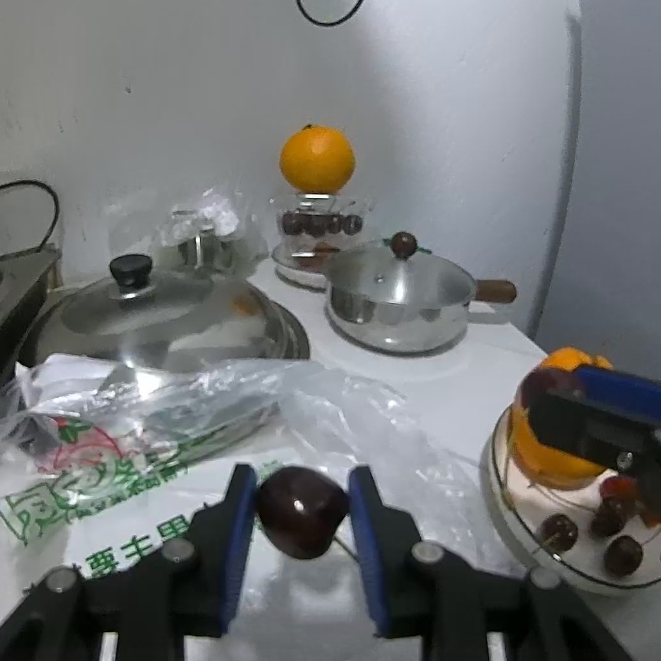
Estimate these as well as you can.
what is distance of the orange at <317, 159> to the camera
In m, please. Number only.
0.411
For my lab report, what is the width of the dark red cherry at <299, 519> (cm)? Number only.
2.7
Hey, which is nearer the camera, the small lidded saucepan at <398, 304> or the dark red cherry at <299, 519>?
dark red cherry
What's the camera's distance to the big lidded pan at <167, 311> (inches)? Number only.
12.9
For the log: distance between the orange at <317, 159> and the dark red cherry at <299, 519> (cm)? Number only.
42.8
